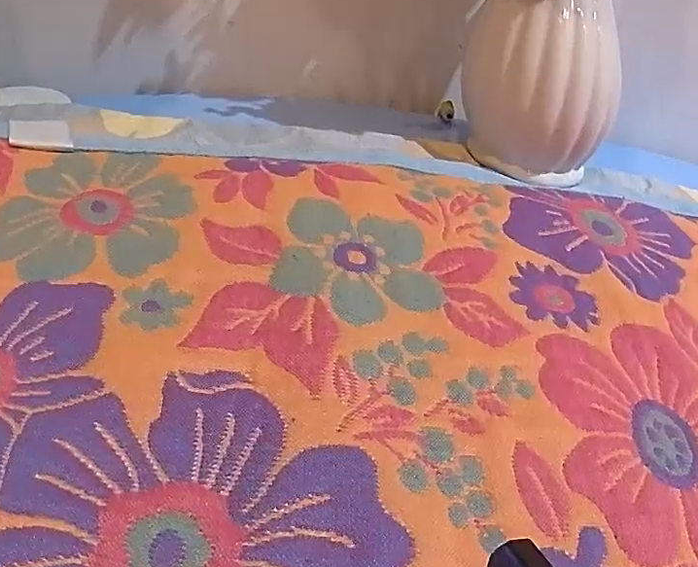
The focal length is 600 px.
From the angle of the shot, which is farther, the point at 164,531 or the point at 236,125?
the point at 236,125

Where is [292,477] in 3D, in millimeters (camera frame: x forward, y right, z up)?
(152, -14, -51)

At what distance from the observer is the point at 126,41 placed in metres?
0.380

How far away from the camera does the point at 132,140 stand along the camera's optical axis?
308mm

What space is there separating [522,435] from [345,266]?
9.4cm

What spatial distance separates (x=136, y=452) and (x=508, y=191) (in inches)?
9.04

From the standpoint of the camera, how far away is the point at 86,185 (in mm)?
262

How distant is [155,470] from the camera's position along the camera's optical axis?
0.148 meters

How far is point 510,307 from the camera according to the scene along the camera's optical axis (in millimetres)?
226

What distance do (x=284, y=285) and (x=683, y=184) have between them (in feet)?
1.063

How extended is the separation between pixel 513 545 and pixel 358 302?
0.121 metres

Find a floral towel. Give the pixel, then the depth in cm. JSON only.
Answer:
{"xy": [240, 325], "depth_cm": 19.8}

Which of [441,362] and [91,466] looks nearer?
[91,466]

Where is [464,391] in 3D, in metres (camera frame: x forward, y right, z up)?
(0.188, 0.037, -0.033)

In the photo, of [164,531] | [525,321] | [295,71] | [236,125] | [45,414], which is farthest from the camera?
[295,71]

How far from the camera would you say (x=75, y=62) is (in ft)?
1.261

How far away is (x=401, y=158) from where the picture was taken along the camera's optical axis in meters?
0.324

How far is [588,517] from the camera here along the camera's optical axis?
0.506 ft
